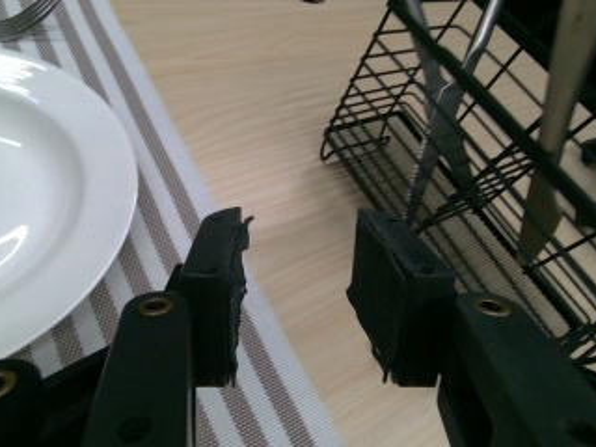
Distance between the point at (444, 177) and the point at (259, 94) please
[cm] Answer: 16.8cm
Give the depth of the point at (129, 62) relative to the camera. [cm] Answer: 31.7cm
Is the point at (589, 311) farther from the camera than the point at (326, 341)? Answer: yes
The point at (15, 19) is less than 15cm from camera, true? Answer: no
